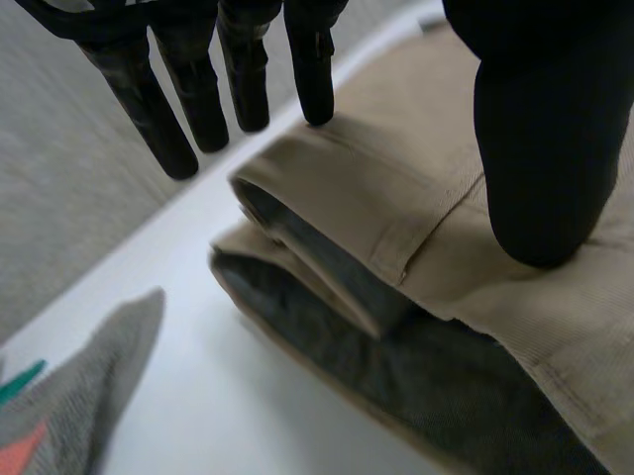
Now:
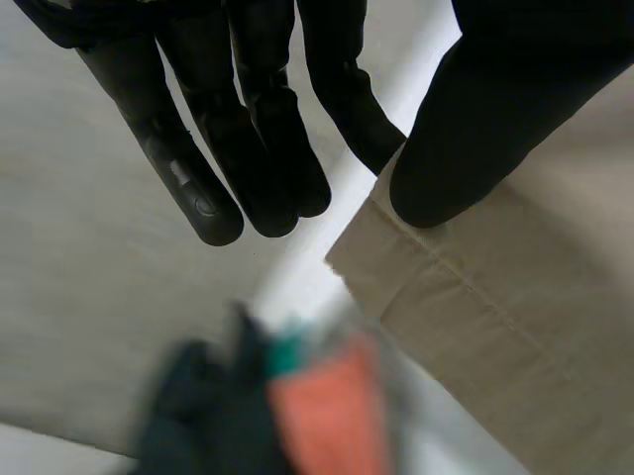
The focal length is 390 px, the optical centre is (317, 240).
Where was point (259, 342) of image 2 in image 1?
out of view
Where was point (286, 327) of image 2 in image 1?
[14, 365]
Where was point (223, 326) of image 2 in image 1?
out of view
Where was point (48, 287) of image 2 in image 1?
out of view
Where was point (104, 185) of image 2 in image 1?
out of view
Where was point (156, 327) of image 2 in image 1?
out of view
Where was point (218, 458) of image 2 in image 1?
out of view
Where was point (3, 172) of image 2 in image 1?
out of view
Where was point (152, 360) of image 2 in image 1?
out of view
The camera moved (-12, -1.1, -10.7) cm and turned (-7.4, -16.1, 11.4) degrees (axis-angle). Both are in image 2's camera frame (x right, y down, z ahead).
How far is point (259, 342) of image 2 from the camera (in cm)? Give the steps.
Match in image 1: out of view, so can't triangulate
Depth by eye ≈ 52.3 cm
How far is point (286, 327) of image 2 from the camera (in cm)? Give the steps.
Match in image 1: (14, 365)
Lens distortion: small
Without the rotation = (14, 365) rotated by (7.4, 16.1, -11.4) degrees = (187, 335)
Shift in x = 187 - 286 = -99 px
Pixels from centre = 187 - 317 = -130 px
Depth = (focal length × move right - pixels from centre × move ahead) / shift = (390 × (-12) - (-130) × (-10.7)) / (-99) = (-4680 - 1391) / (-99) = -6071 / (-99) = 61.3 cm
